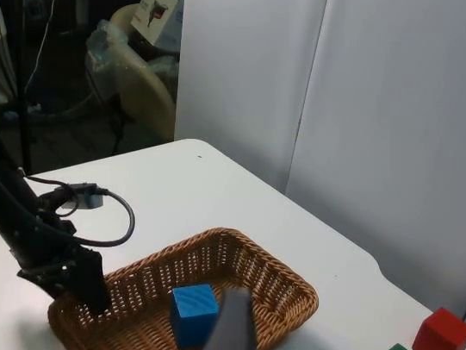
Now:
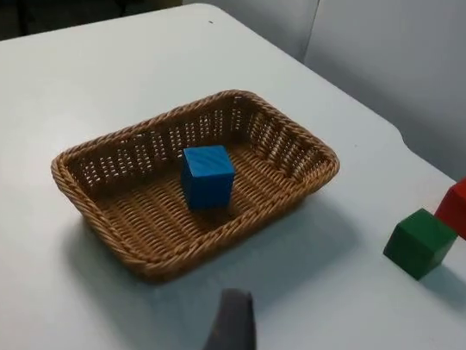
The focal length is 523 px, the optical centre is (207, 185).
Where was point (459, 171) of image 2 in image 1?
[434, 298]
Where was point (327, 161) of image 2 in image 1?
[307, 298]
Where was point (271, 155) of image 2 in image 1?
[256, 289]
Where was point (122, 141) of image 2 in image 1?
[115, 282]
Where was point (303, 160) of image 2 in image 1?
[285, 295]
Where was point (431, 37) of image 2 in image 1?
[397, 176]
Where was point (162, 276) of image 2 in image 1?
out of view
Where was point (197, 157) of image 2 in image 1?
[185, 297]
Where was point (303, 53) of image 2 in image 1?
[285, 184]
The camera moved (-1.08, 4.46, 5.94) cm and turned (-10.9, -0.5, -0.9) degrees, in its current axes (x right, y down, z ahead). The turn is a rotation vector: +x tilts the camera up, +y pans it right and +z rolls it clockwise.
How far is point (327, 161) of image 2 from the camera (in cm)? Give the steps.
In image 1: (307, 298)
Lens distortion: small
Corrected for the turn = (307, 298) rotated by (10.9, 0.5, 0.9) degrees = (308, 198)
Parallax in y = 198 - 161 = 37 px
Pixels from centre = 198 - 185 = 13 px
Depth = (focal length * move down - pixels from centre * move ahead) / parallax = (523 * 4.46 - 13 * 5.94) / 37 = (2332.58 - 77.22) / 37 = 2255.36 / 37 = 61.0 cm
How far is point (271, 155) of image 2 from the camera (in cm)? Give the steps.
In image 1: (256, 289)
Lens distortion: small
Corrected for the turn = (256, 289) rotated by (10.9, 0.5, 0.9) degrees = (259, 189)
Parallax in y = 189 - 155 = 34 px
Pixels from centre = 189 - 185 = 4 px
Depth = (focal length * move down - pixels from centre * move ahead) / parallax = (523 * 4.46 - 4 * 5.94) / 34 = (2332.58 - 23.76) / 34 = 2308.82 / 34 = 67.9 cm
